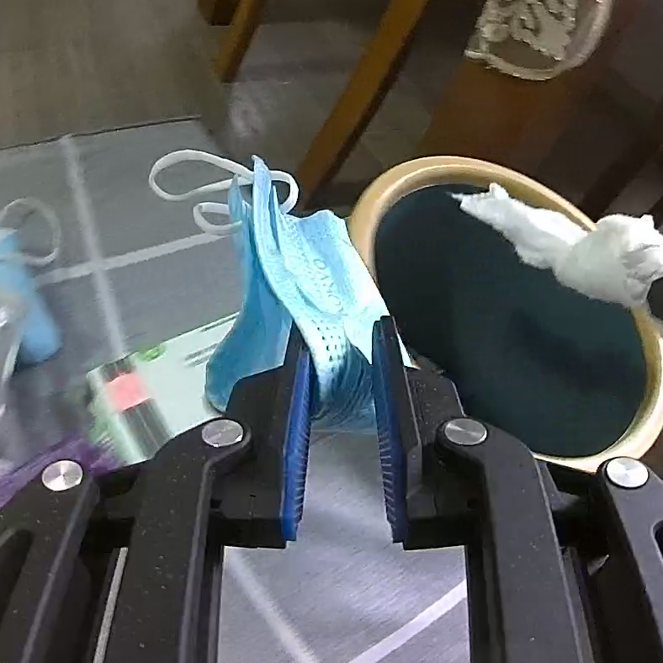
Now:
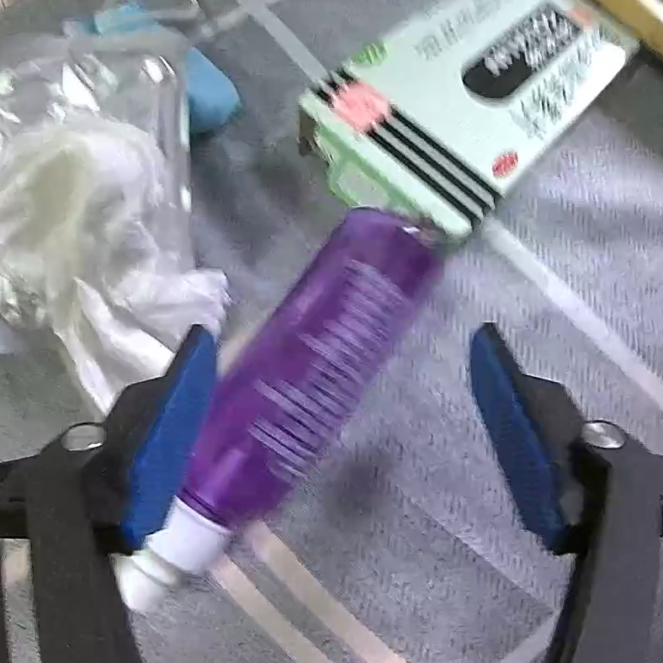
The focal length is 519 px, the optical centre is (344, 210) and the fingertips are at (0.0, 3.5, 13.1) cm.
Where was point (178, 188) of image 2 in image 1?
out of view
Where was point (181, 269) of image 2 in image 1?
out of view
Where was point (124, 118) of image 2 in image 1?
out of view
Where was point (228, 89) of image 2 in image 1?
[53, 336]
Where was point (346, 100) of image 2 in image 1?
[118, 383]
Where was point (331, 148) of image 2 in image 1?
[98, 412]
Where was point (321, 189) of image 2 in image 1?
[89, 433]
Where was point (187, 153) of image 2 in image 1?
[6, 384]
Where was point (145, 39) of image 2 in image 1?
[1, 293]
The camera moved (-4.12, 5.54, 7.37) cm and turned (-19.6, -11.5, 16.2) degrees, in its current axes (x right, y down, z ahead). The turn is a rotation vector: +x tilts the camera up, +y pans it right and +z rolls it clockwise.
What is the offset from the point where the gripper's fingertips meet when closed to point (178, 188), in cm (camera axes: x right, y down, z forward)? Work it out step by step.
Match in image 1: out of view, so can't triangulate
Estimated depth ~ 14.3 cm
Right of the camera ~ -4.7 cm
Down from the camera ~ -0.7 cm
From the fingertips = (right, down, depth) - fingertips = (-4.7, -0.7, 14.3) - (0.0, 3.5, 13.1) = (-4.7, -4.2, 1.2) cm
Between the fingers? no
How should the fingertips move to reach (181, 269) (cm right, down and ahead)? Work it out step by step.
Match in image 1: out of view, so can't triangulate
Estimated depth ~ 14.1 cm
Right of the camera ~ -4.6 cm
Down from the camera ~ 1.7 cm
From the fingertips = (right, down, depth) - fingertips = (-4.6, 1.7, 14.1) - (0.0, 3.5, 13.1) = (-4.6, -1.8, 1.0) cm
Between the fingers? no
